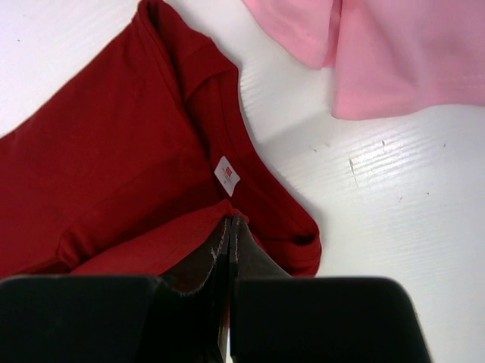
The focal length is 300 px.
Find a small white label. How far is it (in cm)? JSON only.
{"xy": [226, 175], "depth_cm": 24.0}
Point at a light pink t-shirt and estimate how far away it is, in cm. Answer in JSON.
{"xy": [402, 53], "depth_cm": 16.8}
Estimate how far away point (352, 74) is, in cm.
17.5
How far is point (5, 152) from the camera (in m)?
0.277
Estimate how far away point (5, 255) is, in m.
0.330
